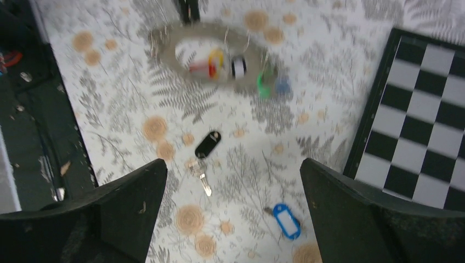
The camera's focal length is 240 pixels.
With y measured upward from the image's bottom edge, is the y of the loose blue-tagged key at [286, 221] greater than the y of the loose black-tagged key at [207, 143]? no
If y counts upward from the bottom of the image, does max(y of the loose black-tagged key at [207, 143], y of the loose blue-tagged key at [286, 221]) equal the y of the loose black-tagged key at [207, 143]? yes
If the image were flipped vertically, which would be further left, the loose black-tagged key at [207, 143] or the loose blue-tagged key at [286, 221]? the loose black-tagged key
